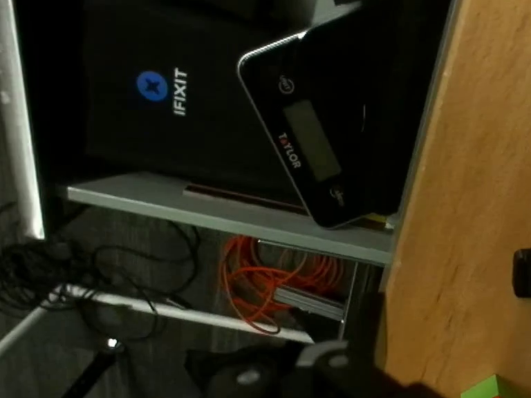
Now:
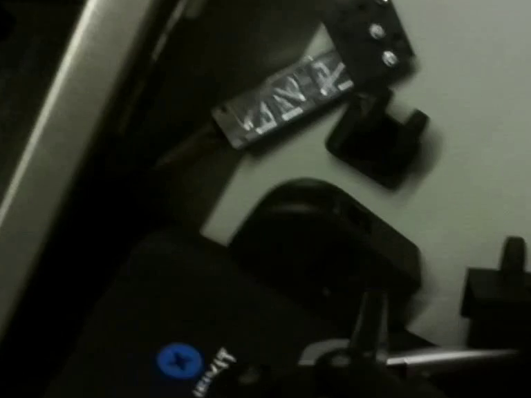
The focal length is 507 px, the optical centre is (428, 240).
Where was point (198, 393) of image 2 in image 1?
[177, 111]
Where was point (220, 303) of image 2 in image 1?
[157, 30]
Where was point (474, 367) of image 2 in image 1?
[347, 22]
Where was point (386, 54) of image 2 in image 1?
out of view
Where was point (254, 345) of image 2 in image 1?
[193, 58]
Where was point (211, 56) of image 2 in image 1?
out of view
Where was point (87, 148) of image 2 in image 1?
out of view
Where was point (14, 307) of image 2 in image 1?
[18, 37]
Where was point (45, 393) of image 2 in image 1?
[86, 134]
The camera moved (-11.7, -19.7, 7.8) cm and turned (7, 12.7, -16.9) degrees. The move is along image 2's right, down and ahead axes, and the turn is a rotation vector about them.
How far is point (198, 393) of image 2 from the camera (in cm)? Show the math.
In image 1: (177, 111)
Lens distortion: small
Corrected for the turn = (177, 111) rotated by (-7, -12.7, 16.9) degrees = (79, 71)
Disparity in y = 71 - 393 = -322 px
Pixels from centre = 71 - 240 = -169 px
Depth = (focal length × move down - pixels from centre × move ahead) / disparity = (507 × (-19.7) - (-169) × 7.8) / (-322) = (-9987.9 - (-1318.2)) / (-322) = -8669.7 / (-322) = 26.9 cm
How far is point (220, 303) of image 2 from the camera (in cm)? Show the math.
In image 1: (157, 30)
Lens distortion: small
Corrected for the turn = (157, 30) rotated by (-7, -12.7, 16.9) degrees = (89, -16)
Disparity in y = -16 - 303 = -319 px
Pixels from centre = -16 - 240 = -256 px
Depth = (focal length × move down - pixels from centre × move ahead) / disparity = (507 × (-19.7) - (-256) × 7.8) / (-319) = (-9987.9 - (-1996.8)) / (-319) = -7991.1 / (-319) = 25.1 cm
